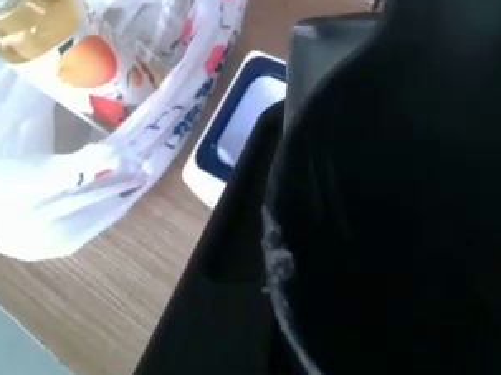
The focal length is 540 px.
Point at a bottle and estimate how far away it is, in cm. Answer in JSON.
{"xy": [45, 37], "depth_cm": 34.7}
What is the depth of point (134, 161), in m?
0.401
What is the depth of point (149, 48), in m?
0.445
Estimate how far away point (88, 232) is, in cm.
41.6
